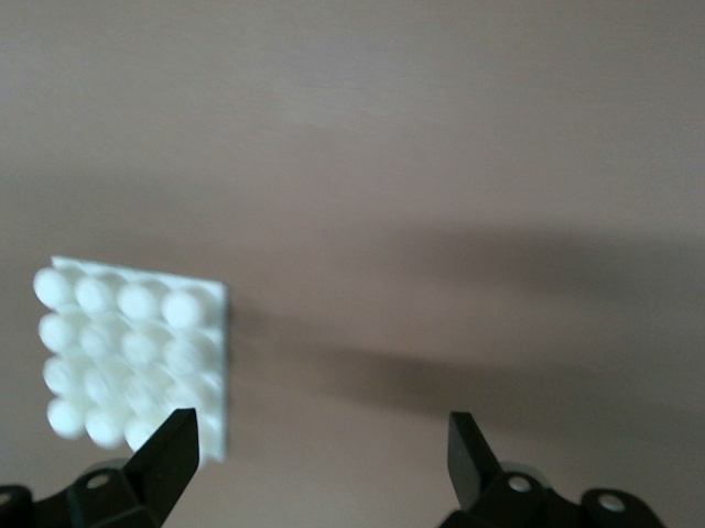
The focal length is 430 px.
distance camera the surface at [644, 406]
A rough figure will do. Spell it out.
nine inches
Tell me the distance from the viewpoint to the surface at [473, 98]. A rough figure will do. Spell it out.
eight inches
is the surface at [153, 361] further away than 20 inches from cam
nope
Give me the direct distance from the surface at [69, 303] to the surface at [283, 290]. A rough figure will do. Spell it out.
six inches
How much distance separates the camera from the surface at [283, 290]? A rough figure will do. Spell it out.
ten inches
From this vantage point, how far off is the surface at [19, 240]? A rough figure will do. Spell it out.
twelve inches
what is distance of the surface at [444, 512] to the camera
A rough figure will do. Spell it out.
ten inches
What's the camera depth reading for the surface at [69, 303]? A rough figure will do. Spell it out.
eleven inches
